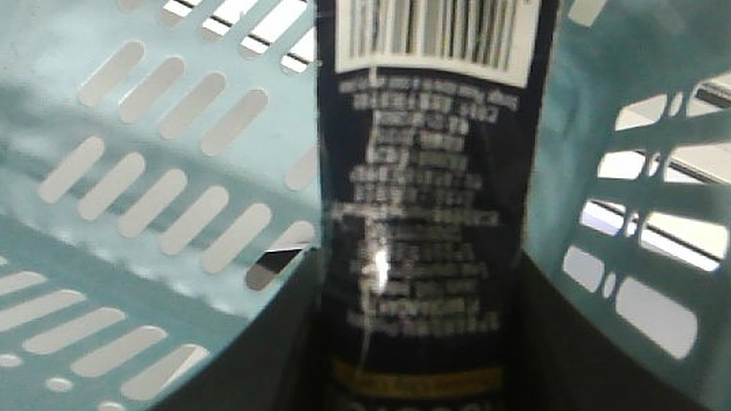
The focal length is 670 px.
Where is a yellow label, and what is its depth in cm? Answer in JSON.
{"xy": [481, 381], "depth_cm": 9.2}
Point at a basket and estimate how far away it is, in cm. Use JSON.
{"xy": [147, 198], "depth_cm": 26.8}
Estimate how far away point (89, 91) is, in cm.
27.6
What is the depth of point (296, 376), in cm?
7.7
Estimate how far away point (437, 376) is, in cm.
8.8
